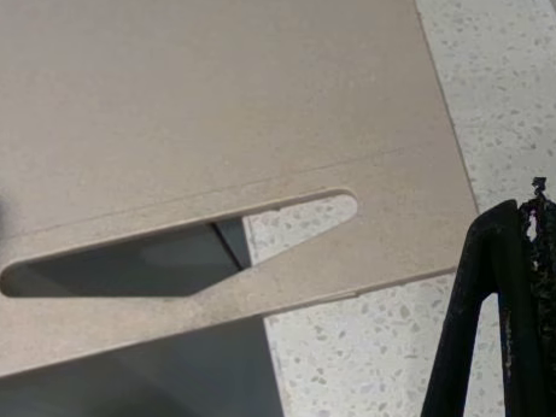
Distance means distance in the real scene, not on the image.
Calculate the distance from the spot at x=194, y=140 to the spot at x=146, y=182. 26 millimeters
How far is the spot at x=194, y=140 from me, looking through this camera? 347 millimeters
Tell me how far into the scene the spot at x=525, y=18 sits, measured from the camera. 362 millimeters
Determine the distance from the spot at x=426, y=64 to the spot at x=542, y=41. 60 millimeters
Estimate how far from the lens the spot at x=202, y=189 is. 338 millimeters
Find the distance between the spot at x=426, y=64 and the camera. 344 millimeters
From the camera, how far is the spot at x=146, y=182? 344 millimeters
